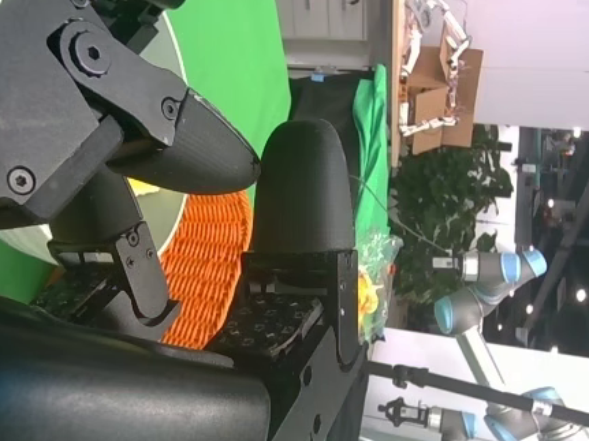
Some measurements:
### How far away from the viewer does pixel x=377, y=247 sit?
I'd estimate 115.6 centimetres.

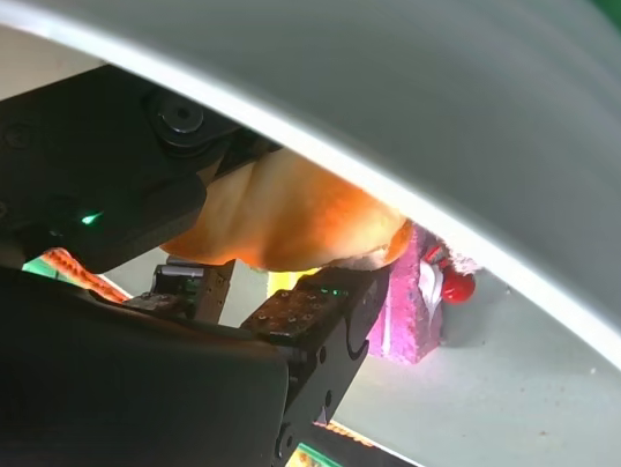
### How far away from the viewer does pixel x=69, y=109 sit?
I'd estimate 7.0 centimetres.

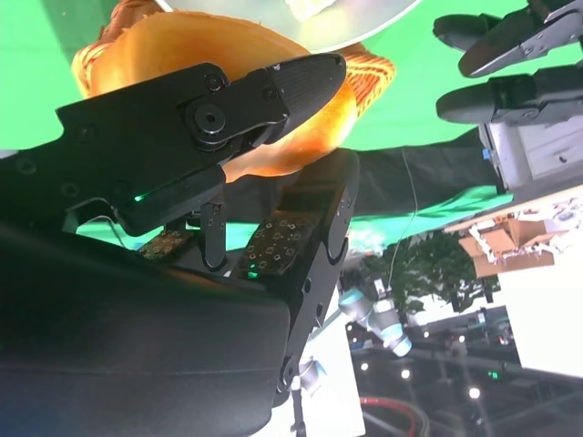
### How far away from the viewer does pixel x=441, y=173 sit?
I'd estimate 109.6 centimetres.

